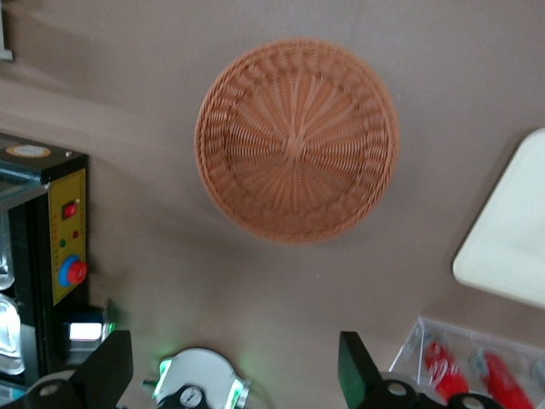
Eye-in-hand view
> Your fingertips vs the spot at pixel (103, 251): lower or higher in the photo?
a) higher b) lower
b
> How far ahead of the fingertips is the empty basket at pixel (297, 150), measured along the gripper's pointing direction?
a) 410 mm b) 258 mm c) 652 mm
a
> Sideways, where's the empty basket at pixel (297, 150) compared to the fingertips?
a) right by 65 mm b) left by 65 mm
a
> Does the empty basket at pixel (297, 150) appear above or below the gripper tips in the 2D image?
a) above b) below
a
